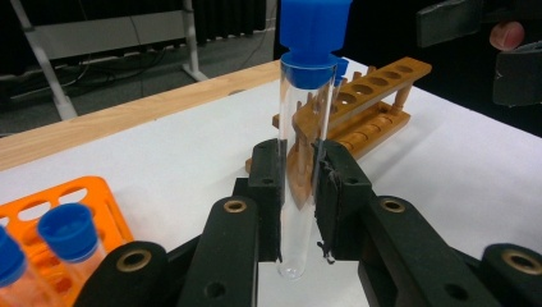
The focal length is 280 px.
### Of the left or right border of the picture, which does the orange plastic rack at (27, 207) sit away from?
right

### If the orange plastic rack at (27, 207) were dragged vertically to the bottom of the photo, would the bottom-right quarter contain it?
no

